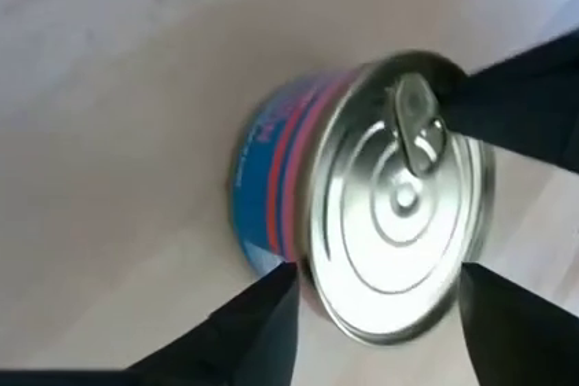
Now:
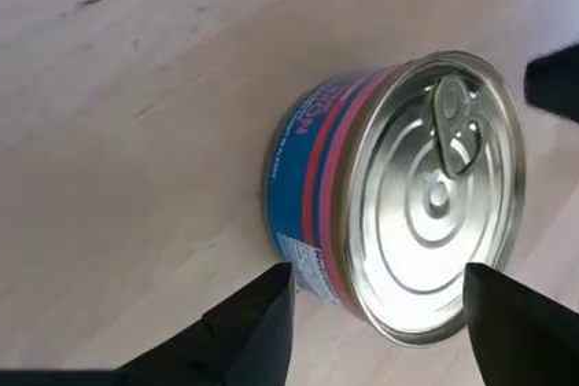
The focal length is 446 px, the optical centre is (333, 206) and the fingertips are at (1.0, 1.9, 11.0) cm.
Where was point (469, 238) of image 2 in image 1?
[439, 234]
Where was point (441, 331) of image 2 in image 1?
[411, 331]
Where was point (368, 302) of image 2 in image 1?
[335, 307]
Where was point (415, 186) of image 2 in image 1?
[380, 188]
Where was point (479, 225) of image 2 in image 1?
[449, 221]
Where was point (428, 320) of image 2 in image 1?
[398, 321]
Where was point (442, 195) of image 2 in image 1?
[409, 195]
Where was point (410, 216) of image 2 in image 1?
[377, 219]
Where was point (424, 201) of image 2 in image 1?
[391, 202]
